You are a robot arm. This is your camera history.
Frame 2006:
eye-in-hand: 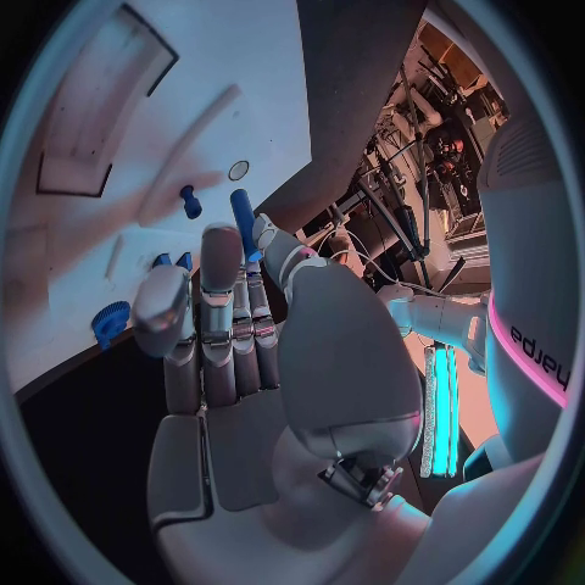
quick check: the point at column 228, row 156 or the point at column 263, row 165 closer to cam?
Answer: The point at column 228, row 156
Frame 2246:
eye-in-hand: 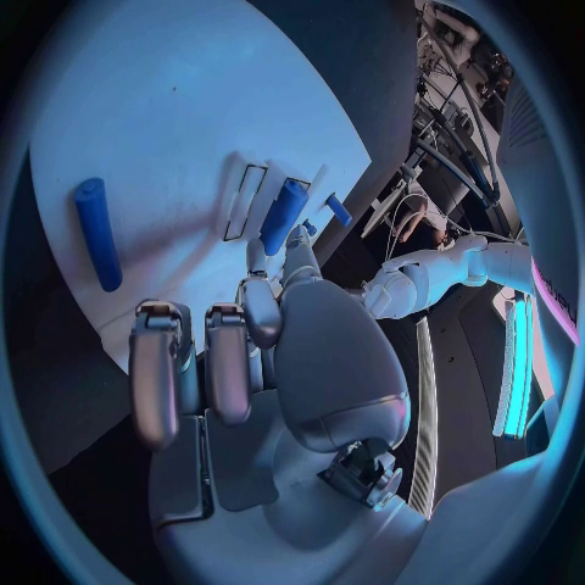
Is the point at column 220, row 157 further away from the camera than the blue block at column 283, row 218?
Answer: No
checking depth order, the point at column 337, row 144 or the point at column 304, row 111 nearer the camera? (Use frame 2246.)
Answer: The point at column 304, row 111
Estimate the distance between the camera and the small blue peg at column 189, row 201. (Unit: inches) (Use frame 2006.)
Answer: Around 4.1 inches
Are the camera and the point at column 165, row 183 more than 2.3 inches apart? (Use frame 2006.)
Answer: Yes
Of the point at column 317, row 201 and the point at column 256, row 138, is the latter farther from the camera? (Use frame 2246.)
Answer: No
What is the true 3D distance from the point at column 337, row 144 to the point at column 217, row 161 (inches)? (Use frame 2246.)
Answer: Around 5.4 inches
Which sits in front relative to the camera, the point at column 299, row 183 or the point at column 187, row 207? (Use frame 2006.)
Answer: The point at column 187, row 207
